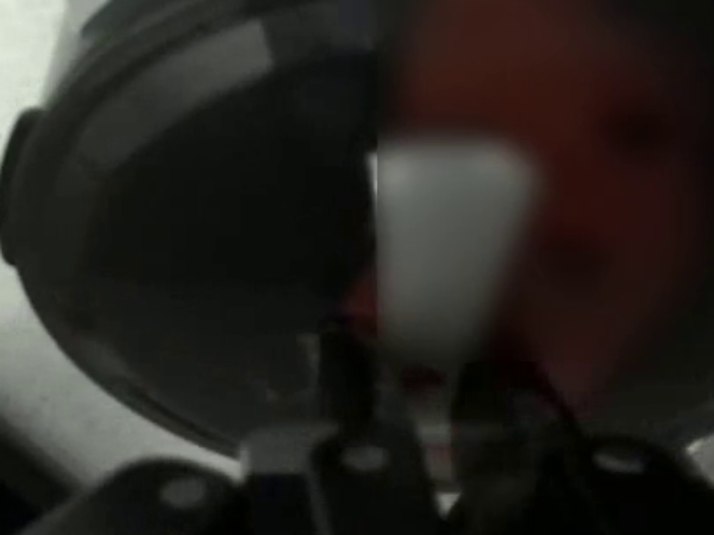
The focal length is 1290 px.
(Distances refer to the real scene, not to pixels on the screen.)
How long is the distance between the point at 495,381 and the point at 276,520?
37 millimetres

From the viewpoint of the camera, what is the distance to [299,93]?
5.54 inches

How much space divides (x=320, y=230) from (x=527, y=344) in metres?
0.032

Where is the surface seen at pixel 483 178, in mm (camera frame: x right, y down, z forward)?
(14, -10, 147)

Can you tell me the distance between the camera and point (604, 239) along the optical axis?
0.157 metres

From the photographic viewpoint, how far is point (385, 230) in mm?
151

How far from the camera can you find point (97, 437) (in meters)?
0.365

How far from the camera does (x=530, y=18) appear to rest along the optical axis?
13.5cm

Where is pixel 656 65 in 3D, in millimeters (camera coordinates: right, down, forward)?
(31, -21, 140)

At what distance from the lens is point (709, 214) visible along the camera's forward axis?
155mm

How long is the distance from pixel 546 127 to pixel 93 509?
65 mm

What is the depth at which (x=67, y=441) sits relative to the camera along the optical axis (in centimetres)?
36.7

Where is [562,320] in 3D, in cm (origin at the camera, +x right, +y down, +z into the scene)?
(2.5, 0.6, 16.5)

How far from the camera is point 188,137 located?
14.6 cm

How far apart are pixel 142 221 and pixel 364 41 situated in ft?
0.124

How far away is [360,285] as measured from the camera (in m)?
0.162

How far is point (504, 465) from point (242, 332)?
44 mm
